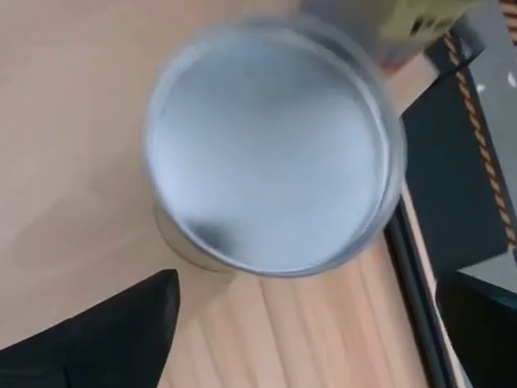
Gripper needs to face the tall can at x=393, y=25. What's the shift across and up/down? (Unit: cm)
It needs 2.9 centimetres right and 7.1 centimetres up.
